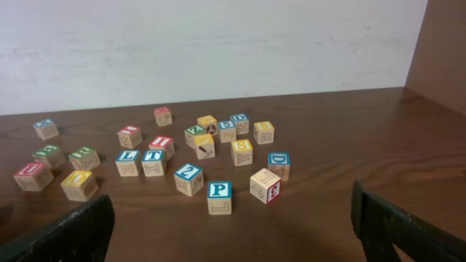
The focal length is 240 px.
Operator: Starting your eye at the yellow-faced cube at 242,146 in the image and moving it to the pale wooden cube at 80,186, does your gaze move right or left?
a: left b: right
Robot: a
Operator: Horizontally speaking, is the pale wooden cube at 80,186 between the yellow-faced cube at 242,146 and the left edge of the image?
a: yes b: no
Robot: a
